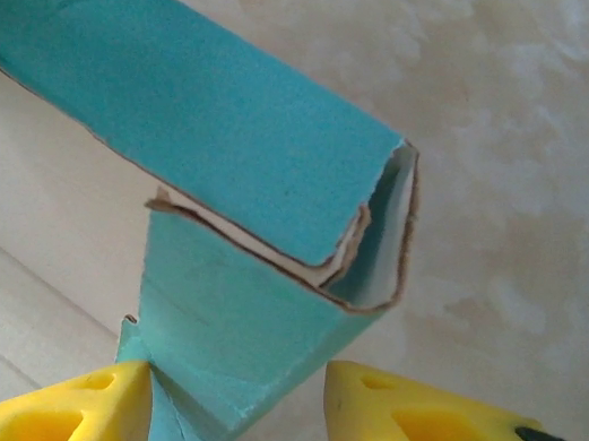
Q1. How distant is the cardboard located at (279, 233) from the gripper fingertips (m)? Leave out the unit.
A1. 0.051

